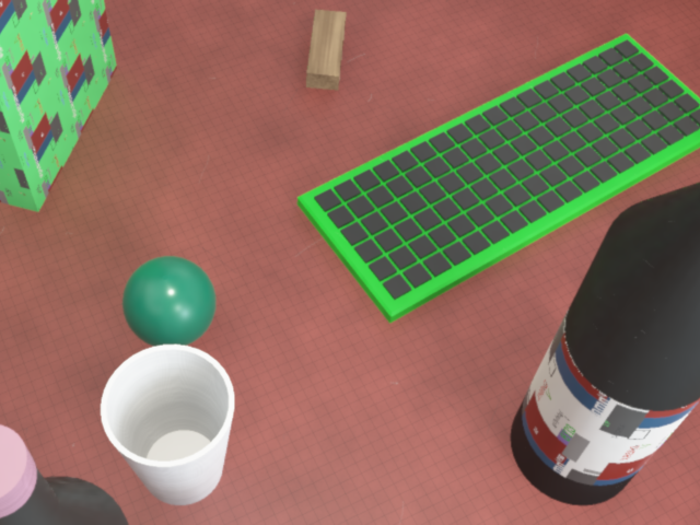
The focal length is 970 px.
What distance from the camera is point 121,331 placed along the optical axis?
2.336 ft

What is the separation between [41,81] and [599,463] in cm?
47.5

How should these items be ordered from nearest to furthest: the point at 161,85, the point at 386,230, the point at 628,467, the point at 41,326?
the point at 628,467 < the point at 41,326 < the point at 386,230 < the point at 161,85

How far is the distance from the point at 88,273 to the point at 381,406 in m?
0.247

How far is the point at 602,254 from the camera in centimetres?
49.4

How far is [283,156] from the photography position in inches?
31.94

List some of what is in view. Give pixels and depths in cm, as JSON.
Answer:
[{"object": "bottle", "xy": [651, 329], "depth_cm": 47.2}, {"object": "ball", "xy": [168, 301], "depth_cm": 65.7}, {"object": "keyboard", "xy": [506, 174], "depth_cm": 79.3}, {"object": "box", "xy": [10, 84], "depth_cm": 66.6}]

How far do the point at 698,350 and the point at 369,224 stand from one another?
33.1 centimetres

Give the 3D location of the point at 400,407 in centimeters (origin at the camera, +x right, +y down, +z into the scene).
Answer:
(3.6, 10.4, 69.3)

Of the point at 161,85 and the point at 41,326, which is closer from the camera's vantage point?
the point at 41,326

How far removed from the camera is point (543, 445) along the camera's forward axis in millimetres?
624

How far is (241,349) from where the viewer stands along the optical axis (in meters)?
0.710

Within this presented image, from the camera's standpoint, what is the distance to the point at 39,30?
2.264ft

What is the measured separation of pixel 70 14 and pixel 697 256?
0.505 m

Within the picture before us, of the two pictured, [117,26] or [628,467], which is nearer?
[628,467]

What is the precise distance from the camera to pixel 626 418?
1.785ft

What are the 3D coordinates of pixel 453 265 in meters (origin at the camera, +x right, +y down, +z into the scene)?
(0.079, 0.002, 0.745)

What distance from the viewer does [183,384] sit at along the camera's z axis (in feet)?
2.046
